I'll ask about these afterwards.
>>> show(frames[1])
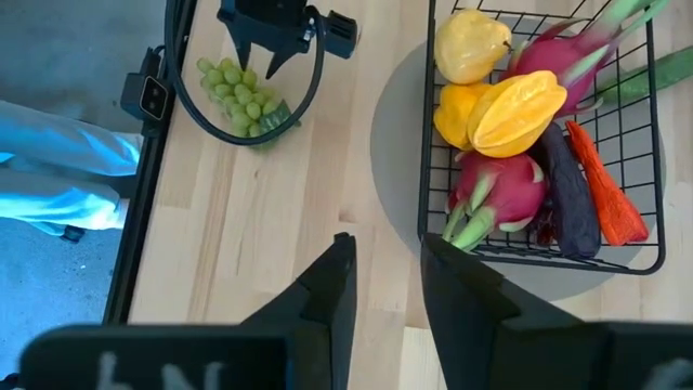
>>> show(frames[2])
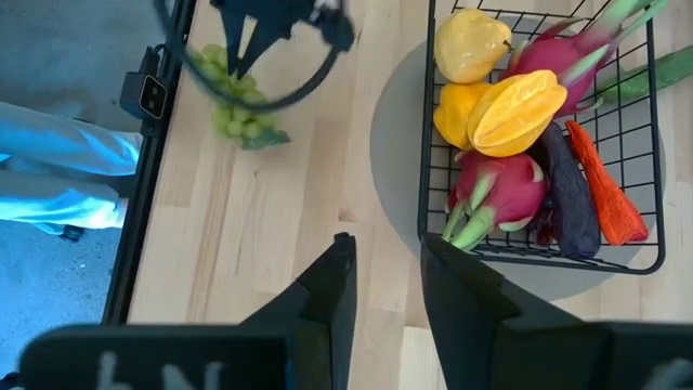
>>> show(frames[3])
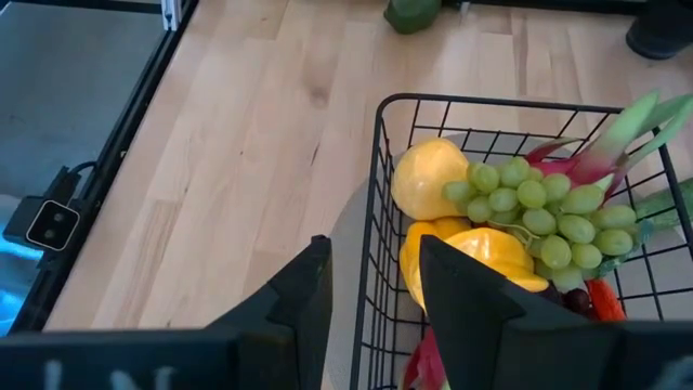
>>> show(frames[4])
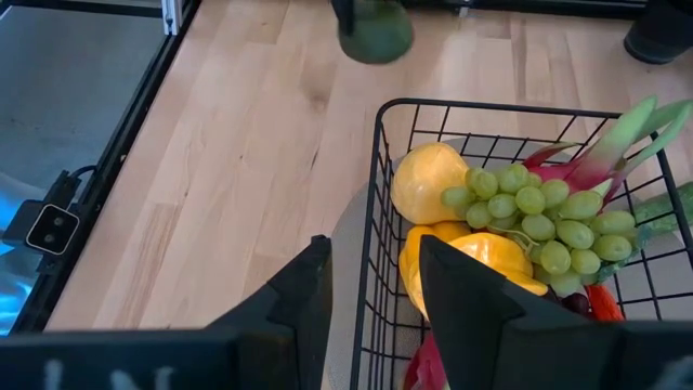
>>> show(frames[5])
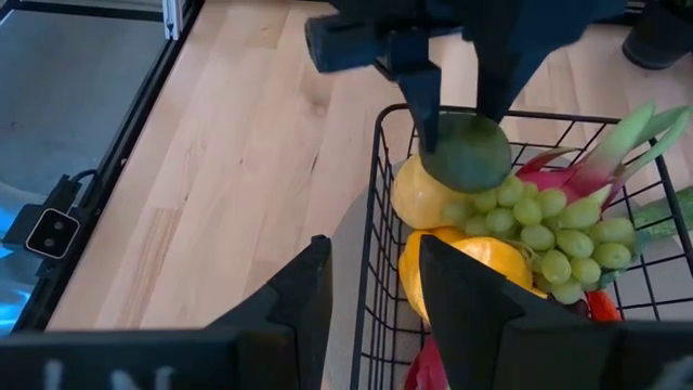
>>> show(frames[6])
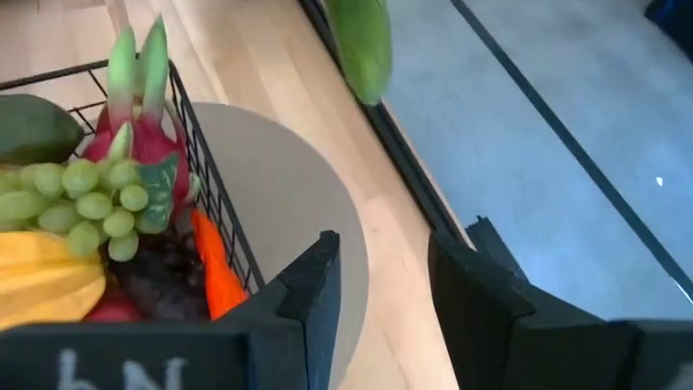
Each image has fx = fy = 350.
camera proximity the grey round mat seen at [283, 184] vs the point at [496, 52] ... The grey round mat seen at [283, 184]
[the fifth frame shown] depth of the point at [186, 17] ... 54.2cm
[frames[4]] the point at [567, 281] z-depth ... 24.0cm
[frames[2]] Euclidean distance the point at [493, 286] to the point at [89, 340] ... 6.7cm
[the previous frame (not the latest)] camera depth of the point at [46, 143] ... 132.9cm
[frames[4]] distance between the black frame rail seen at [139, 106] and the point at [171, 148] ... 8.7cm
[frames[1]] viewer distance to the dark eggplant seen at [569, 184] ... 35.2cm
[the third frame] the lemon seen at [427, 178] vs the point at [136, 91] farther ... The point at [136, 91]
